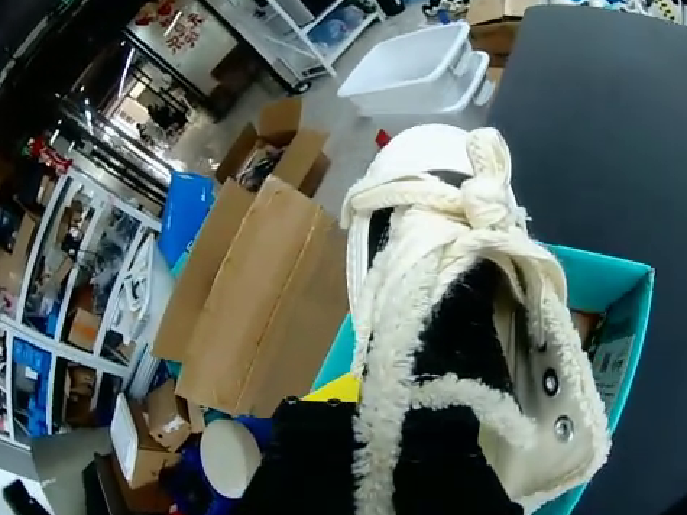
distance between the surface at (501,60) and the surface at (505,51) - 5cm
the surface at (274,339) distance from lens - 58cm
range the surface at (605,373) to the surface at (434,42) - 92cm
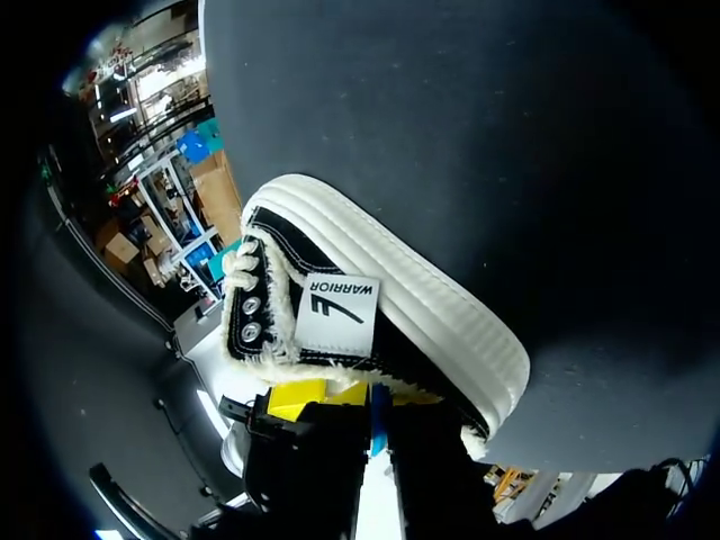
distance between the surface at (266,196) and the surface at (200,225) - 311cm
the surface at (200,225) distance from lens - 232cm
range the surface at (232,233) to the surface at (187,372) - 358cm
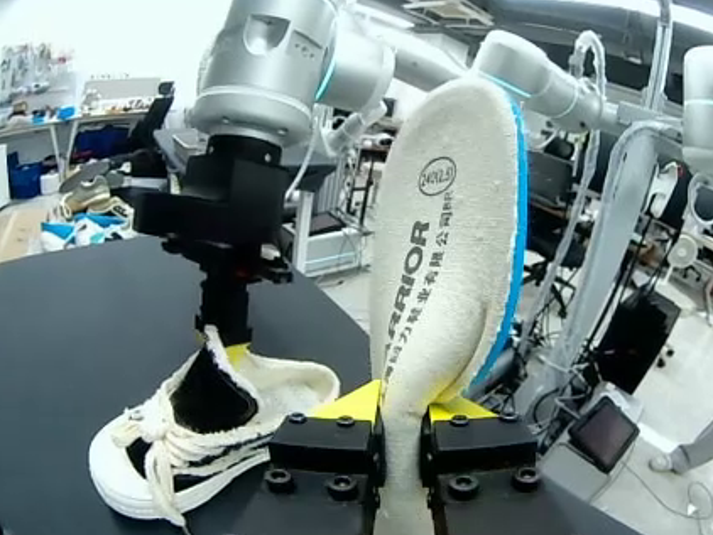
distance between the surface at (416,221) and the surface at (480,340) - 4cm
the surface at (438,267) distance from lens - 10cm
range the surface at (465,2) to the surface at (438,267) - 509cm
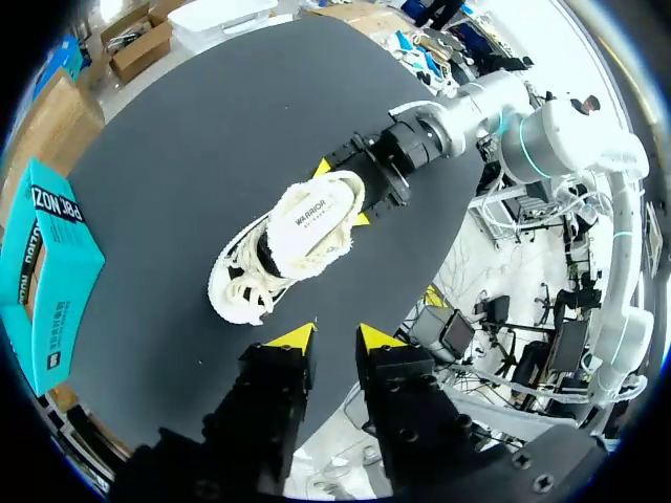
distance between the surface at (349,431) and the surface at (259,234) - 150cm
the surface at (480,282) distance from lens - 163cm
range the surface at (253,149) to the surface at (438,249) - 39cm
